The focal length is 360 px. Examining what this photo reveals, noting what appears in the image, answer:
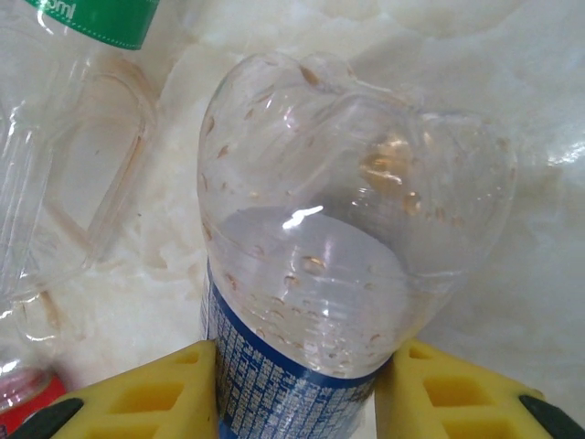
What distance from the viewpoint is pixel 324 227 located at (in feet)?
0.25

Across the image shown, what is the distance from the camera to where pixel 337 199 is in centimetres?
11.2

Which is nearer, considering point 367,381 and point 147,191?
point 367,381

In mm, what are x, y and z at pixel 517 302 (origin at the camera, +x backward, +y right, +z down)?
(-110, 70, 24)

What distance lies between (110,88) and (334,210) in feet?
0.39

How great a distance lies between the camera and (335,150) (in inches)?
4.43

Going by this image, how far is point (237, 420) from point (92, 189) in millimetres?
143

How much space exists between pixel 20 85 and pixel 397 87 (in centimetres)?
18.9

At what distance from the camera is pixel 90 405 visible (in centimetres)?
6.1

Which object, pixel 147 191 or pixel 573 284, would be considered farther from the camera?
pixel 147 191

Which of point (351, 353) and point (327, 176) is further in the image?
point (327, 176)

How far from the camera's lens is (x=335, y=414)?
78 mm

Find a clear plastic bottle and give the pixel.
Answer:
(352, 265)

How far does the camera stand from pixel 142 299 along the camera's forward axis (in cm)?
18.0

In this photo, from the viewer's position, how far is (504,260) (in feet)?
0.36

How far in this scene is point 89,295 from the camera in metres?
0.20

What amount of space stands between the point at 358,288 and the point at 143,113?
0.420ft

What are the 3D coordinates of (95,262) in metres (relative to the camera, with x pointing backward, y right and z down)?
(-0.189, -0.104, 0.021)
